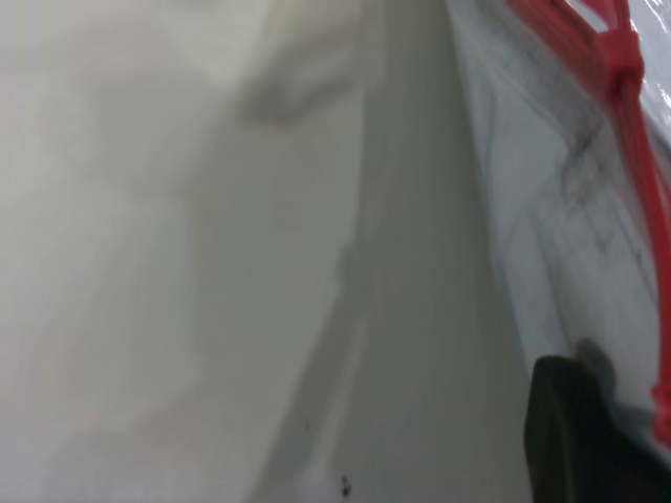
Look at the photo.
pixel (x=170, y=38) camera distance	7.6 in
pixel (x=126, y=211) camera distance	6.5 in
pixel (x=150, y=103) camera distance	7.1 in
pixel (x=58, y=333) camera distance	5.8 in
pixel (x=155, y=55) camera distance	7.4 in
